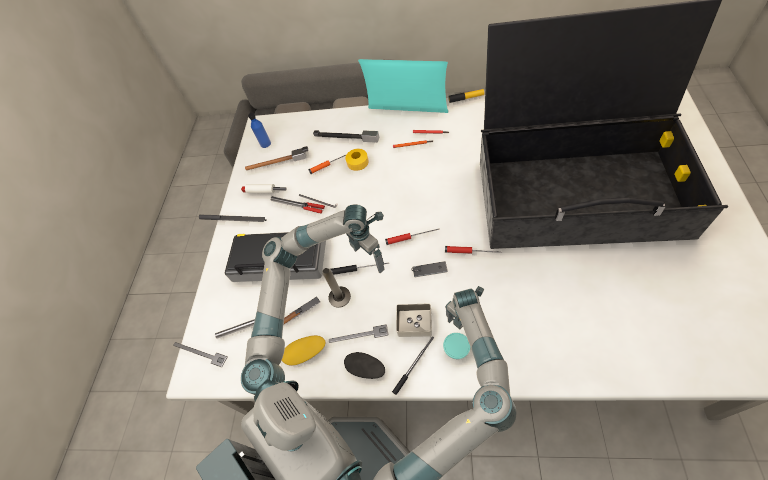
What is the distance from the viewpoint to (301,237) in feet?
4.793

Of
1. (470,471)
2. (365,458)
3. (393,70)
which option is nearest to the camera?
(365,458)

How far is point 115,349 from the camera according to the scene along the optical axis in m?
2.728

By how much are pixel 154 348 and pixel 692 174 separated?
3026mm

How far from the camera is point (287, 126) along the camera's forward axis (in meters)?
2.572

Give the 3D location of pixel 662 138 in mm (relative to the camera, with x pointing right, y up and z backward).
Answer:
(1273, 464, -1965)

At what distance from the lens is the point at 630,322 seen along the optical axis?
166.4cm

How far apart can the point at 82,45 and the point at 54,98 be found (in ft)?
1.499

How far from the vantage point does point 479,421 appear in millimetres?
1097

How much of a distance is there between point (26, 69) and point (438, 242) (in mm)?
2379

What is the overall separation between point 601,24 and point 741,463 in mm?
2035

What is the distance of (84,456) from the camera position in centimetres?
238.9

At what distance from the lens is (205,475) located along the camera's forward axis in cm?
106.8

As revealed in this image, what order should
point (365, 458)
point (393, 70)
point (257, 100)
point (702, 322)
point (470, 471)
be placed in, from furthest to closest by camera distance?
point (257, 100) > point (393, 70) > point (470, 471) > point (365, 458) > point (702, 322)

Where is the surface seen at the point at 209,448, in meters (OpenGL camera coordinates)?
(-0.941, -1.125, -2.320)

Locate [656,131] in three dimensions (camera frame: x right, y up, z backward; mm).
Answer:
(1247, 497, -1968)

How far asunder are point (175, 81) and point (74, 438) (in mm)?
2719

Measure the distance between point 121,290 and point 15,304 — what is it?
729 mm

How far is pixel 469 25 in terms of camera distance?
10.248 ft

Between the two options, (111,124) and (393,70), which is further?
(111,124)

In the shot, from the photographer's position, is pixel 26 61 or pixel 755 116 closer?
pixel 26 61

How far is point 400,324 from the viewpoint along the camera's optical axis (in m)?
1.785

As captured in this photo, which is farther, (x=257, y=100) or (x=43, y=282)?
(x=257, y=100)
